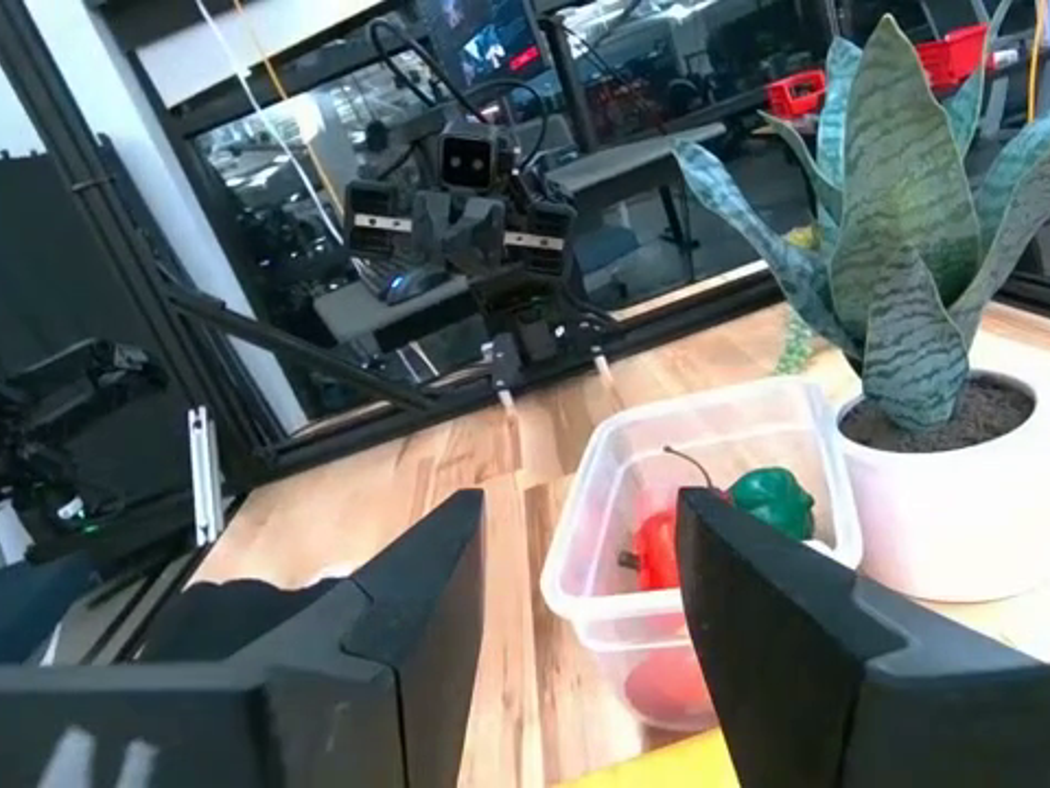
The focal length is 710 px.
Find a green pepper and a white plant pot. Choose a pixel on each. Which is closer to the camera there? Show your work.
Green pepper: pixel (768, 495), depth ≈ 36.2 cm
White plant pot: pixel (963, 511), depth ≈ 29.3 cm
Compare the depths: 29.3 < 36.2
Closer to the camera: white plant pot
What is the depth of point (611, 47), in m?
3.08
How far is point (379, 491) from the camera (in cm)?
66.0
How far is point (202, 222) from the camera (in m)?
3.25
